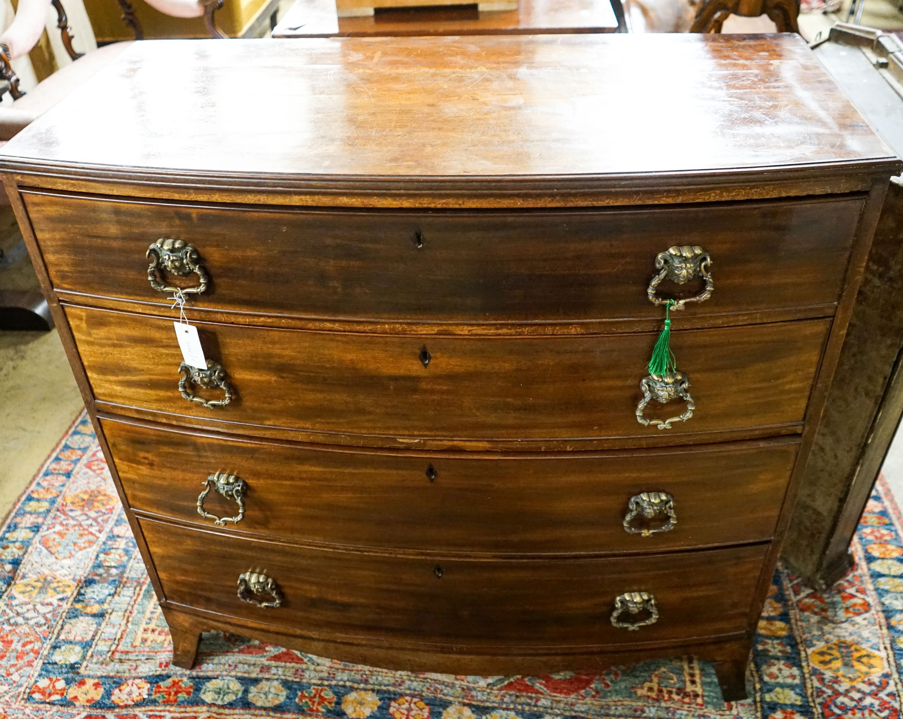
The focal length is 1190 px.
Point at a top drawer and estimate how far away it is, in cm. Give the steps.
Position in the image: (452, 259)
Opposite edges: (41, 247), (844, 266)
Size in the image = √((844 − 41)² + (266 − 247)²) = 803 px
Real size ≈ 96.1 cm
Depth = focal length × real size / size in the image = 1190 × 96.1 / 803 = 142.4 cm
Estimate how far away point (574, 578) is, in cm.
171.5
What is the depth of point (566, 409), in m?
1.533
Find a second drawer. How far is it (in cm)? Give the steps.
Position in the image: (456, 382)
Opposite edges: (88, 376), (808, 387)
Size in the image = √((808 − 88)² + (387 − 376)²) = 720 px
Real size ≈ 92.5 cm
Depth = focal length × real size / size in the image = 1190 × 92.5 / 720 = 152.9 cm
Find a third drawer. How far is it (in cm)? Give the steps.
Position in the image: (460, 493)
Opposite edges: (125, 482), (780, 504)
Size in the image = √((780 − 125)² + (504 − 482)²) = 655 px
Real size ≈ 90.5 cm
Depth = focal length × real size / size in the image = 1190 × 90.5 / 655 = 164.4 cm
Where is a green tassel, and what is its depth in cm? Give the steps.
Position in the image: (663, 349)
Opposite edges: (660, 376), (669, 300)
Size in the image = √((669 − 660)² + (376 − 300)²) = 77 px
Real size ≈ 9.4 cm
Depth = focal length × real size / size in the image = 1190 × 9.4 / 77 = 145.3 cm
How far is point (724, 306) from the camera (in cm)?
144.6
